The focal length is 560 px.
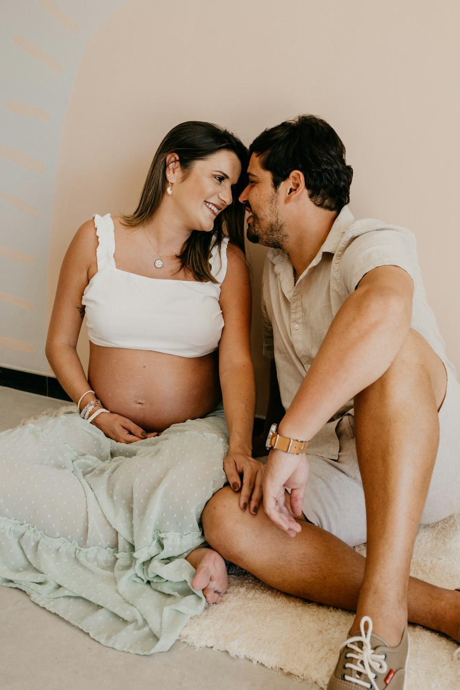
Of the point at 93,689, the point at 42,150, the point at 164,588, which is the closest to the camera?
the point at 93,689

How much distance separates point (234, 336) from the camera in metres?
1.70

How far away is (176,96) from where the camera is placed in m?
1.94

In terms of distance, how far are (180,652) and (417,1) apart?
5.64 feet

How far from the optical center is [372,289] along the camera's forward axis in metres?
1.11

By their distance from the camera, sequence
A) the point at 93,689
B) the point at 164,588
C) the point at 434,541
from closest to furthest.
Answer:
1. the point at 93,689
2. the point at 164,588
3. the point at 434,541

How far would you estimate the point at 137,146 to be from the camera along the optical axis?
207cm

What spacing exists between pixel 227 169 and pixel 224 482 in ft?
2.98

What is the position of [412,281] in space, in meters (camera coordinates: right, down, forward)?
(0.39, -0.14, 1.20)

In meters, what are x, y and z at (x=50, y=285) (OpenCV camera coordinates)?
(-0.76, -0.25, 2.38)

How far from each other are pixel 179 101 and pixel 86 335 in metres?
1.01

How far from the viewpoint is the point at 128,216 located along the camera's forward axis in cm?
181

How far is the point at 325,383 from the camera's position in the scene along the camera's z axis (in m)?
1.06

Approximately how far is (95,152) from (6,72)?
0.51 meters

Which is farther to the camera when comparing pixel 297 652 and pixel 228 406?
pixel 228 406

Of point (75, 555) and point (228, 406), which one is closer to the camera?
point (75, 555)

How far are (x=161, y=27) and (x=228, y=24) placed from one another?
0.86ft

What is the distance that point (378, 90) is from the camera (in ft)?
5.34

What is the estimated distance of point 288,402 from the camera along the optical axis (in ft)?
5.30

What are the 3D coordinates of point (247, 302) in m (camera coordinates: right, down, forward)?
(0.06, -0.13, 1.76)

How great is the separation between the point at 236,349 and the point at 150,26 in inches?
46.5

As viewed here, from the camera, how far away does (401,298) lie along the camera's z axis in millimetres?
1094
